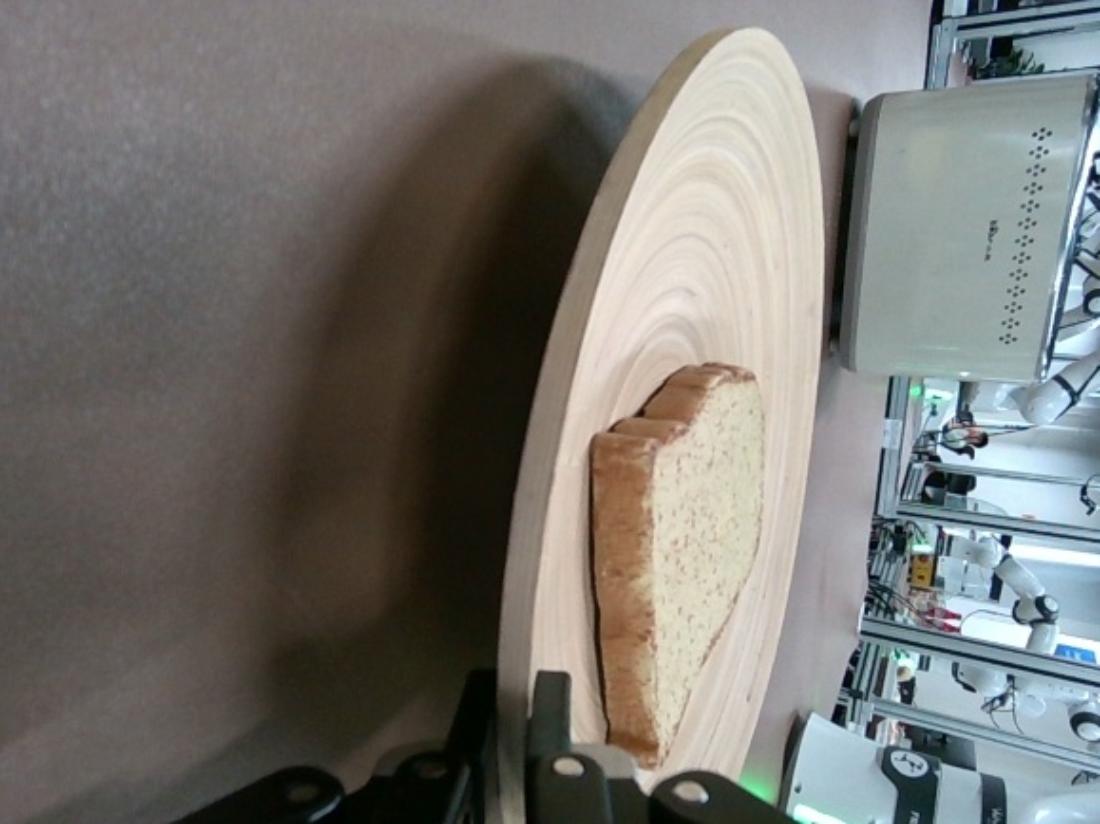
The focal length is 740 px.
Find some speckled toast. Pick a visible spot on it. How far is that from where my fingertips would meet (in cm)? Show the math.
Where the fingertips would meet: at (516, 742), depth ≈ 16.4 cm
Speckled toast: at (681, 534), depth ≈ 23.6 cm
Ahead = object depth - fingertip depth = 23.6 - 16.4 = 7.2 cm
Right of the fingertips ≈ 4.8 cm
Down from the fingertips ≈ -4.0 cm
Distance = √(ahead² + right² + down²) = √(7.2² + 4.8² + (-4.0)²) = 9.5 cm
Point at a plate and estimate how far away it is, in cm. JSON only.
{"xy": [709, 249], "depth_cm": 25.7}
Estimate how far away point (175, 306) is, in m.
0.12
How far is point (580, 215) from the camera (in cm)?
23.5
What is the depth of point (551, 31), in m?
0.21
